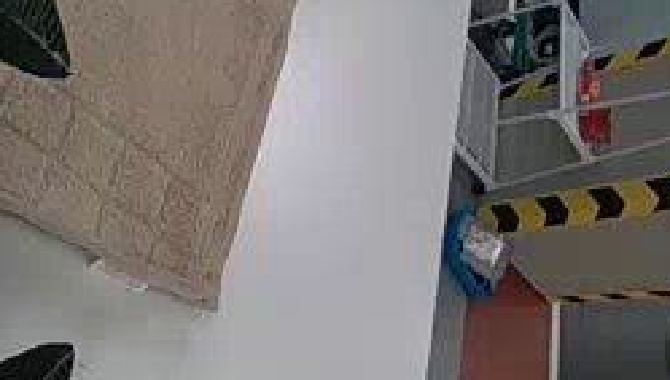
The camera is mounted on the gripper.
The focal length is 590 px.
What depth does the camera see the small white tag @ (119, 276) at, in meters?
approximately 0.262 meters
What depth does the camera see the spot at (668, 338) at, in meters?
approximately 4.866 meters
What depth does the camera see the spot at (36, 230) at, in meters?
approximately 0.237 meters
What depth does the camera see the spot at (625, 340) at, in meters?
approximately 3.909 meters
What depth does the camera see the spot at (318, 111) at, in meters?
approximately 0.403 meters
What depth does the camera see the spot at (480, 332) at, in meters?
approximately 2.355 meters
